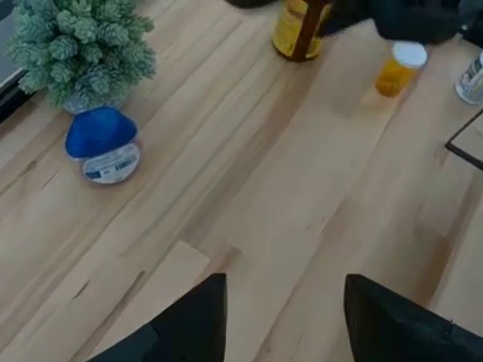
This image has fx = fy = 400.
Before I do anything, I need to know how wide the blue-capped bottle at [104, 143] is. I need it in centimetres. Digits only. 6.9
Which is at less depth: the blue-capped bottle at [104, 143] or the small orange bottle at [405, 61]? blue-capped bottle
